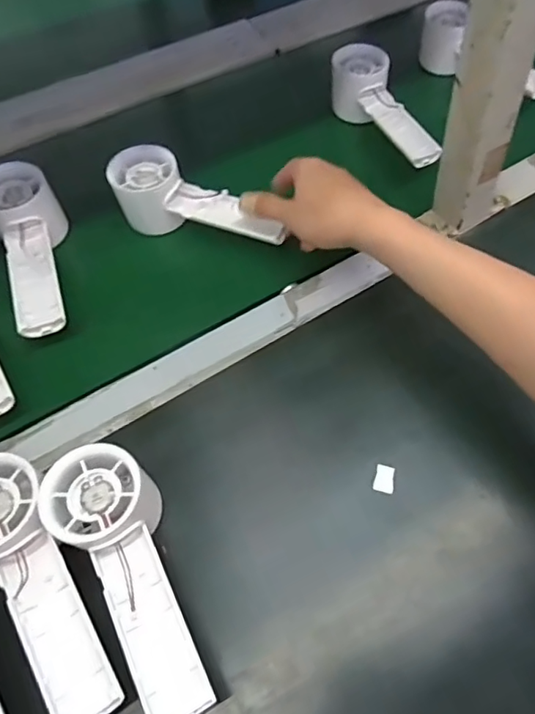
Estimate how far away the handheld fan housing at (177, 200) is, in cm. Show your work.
Endpoints: (129, 147), (276, 244)
Physical size ~ 15.6 cm
Size in pixels = sqrt((276 - 129)**2 + (244 - 147)**2) = 176 px
Focal length ~ 540 px
Depth = focal length * physical size / size in pixels = 540 * 15.6 / 176 = 47.9 cm
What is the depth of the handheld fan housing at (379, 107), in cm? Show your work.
Endpoints: (347, 44), (418, 168)
Physical size ~ 14.6 cm
Size in pixels = sqrt((418 - 347)**2 + (168 - 44)**2) = 143 px
Depth = focal length * physical size / size in pixels = 540 * 14.6 / 143 = 55.1 cm
